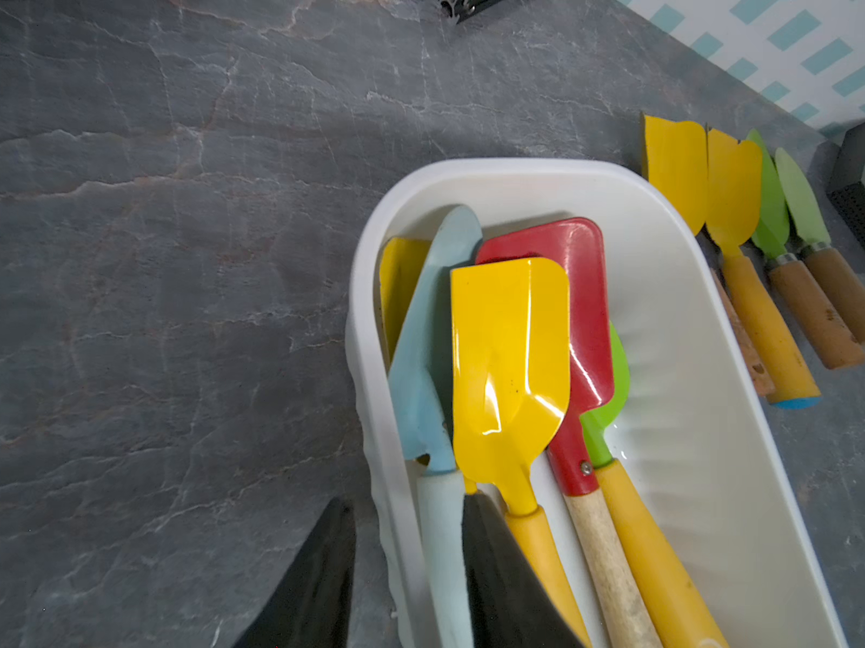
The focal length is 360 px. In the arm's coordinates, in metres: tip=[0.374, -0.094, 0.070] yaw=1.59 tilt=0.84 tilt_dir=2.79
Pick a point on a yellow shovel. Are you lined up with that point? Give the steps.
Yellow shovel: pixel (508, 348)
Spot straight below the gripper: (397, 519)
Error right in the image ≈ 0.050 m
Error up in the image ≈ 0.050 m
Image right, in the arm's axes = (cos(yaw), sin(yaw)) = (cos(1.59), sin(1.59)) = (-0.019, 1.000)
Image up, in the arm's axes = (-sin(yaw), cos(yaw)) = (-1.000, -0.019)
Move = error right × image right + error up × image up = 0.050 × (-0.019, 1.000) + 0.050 × (-1.000, -0.019) = (-0.051, 0.049) m
Goal = tip + move = (0.374, -0.094) + (-0.051, 0.049) = (0.323, -0.045) m
Distance to move = √((-0.051)² + 0.049²) = 0.071 m
Lined up (within 0.02 m)? 0.071 ≥ 0.02, so no
